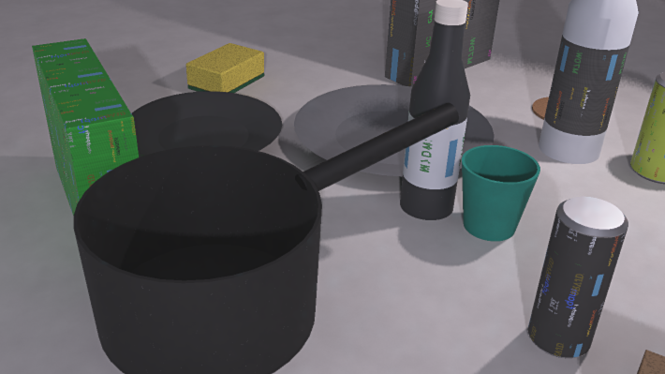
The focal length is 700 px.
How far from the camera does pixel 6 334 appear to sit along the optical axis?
0.600 metres

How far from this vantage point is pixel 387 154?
0.650m

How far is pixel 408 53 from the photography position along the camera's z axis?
1.041 m

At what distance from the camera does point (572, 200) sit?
1.849 feet

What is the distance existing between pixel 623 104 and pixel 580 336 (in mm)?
563

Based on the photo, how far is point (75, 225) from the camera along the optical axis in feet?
1.781

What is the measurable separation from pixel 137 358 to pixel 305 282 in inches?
5.66

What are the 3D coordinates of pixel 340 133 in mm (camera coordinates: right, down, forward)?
(10, -70, 925)

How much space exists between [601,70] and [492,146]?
0.591 ft

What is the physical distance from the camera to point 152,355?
0.535 metres

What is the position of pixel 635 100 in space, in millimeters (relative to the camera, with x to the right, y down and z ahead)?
(448, -128, 1052)

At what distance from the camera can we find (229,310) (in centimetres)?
51.2

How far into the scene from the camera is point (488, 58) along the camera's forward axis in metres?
1.168

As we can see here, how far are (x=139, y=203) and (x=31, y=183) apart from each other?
0.228 meters

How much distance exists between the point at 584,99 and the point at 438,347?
15.50 inches

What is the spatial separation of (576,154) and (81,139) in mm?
587

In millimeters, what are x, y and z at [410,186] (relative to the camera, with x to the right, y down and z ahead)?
(84, -1, 758)

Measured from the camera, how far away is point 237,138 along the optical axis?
0.905 meters
